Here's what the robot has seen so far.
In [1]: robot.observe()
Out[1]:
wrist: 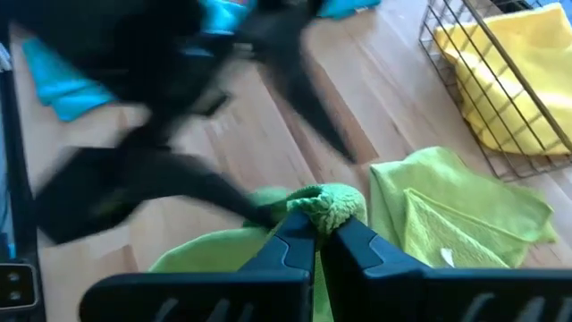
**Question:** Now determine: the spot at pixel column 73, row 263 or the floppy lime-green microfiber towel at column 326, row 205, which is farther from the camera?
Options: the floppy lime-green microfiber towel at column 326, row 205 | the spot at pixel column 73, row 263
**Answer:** the spot at pixel column 73, row 263

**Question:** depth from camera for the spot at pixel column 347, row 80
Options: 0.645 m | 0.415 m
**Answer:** 0.415 m

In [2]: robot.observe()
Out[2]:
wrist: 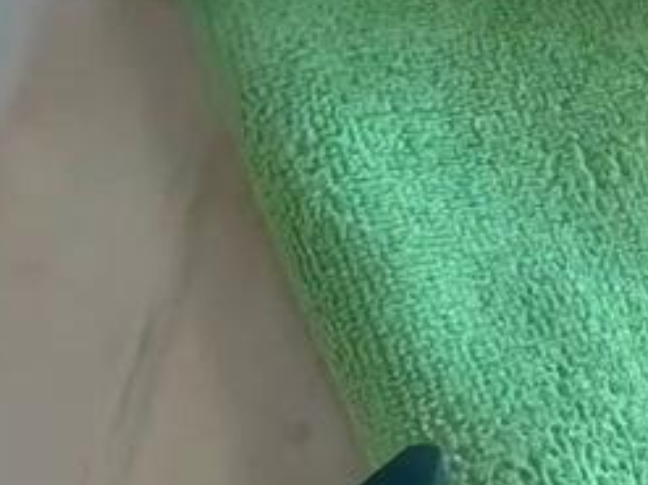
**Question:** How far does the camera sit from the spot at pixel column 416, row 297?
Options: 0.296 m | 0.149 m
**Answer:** 0.149 m

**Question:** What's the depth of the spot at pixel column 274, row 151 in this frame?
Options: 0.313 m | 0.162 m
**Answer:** 0.162 m

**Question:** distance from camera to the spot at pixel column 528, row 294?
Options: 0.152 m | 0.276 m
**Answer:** 0.152 m

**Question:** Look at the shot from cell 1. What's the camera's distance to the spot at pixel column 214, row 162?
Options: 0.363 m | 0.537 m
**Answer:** 0.363 m

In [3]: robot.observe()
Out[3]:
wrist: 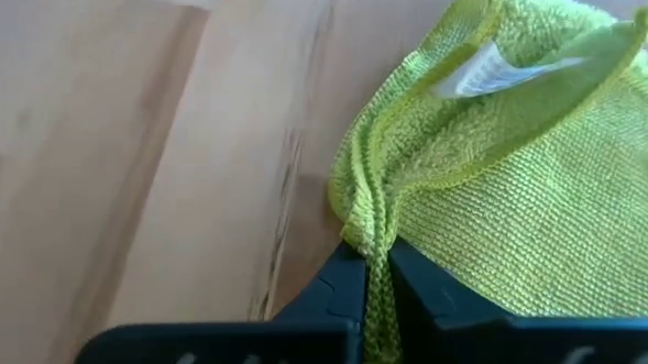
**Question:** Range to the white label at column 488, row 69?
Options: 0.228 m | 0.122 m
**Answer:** 0.122 m

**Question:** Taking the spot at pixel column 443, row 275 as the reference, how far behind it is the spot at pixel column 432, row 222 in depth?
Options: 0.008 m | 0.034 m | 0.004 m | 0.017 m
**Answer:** 0.034 m

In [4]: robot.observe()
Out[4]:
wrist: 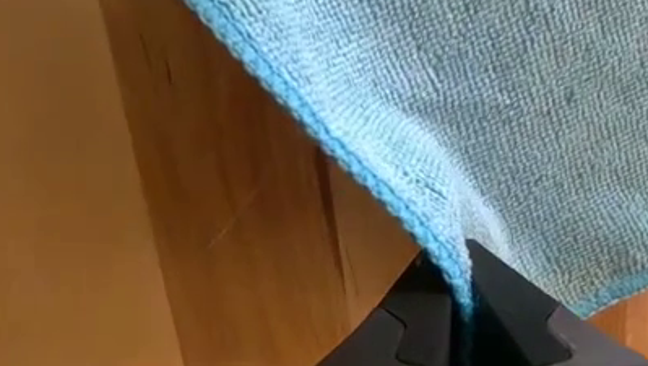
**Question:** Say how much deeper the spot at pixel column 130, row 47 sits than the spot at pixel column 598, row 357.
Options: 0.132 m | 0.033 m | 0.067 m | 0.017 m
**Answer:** 0.067 m

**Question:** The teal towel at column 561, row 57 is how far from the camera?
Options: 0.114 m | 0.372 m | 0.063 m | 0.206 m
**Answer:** 0.114 m

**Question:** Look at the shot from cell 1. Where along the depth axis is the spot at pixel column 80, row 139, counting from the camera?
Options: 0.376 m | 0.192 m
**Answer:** 0.376 m

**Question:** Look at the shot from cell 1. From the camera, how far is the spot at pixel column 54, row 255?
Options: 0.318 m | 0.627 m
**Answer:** 0.318 m

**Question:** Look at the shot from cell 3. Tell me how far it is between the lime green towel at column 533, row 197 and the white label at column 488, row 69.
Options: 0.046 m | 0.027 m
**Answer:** 0.046 m

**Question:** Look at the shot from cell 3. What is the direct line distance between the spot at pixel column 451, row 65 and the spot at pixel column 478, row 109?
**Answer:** 0.018 m.

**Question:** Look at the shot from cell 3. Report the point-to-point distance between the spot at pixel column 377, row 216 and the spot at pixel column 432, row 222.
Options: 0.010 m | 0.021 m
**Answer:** 0.021 m

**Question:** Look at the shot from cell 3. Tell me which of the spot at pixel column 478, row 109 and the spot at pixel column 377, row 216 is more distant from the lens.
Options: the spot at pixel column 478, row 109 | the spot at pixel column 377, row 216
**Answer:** the spot at pixel column 478, row 109

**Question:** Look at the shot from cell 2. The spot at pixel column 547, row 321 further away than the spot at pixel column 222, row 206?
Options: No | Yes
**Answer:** No

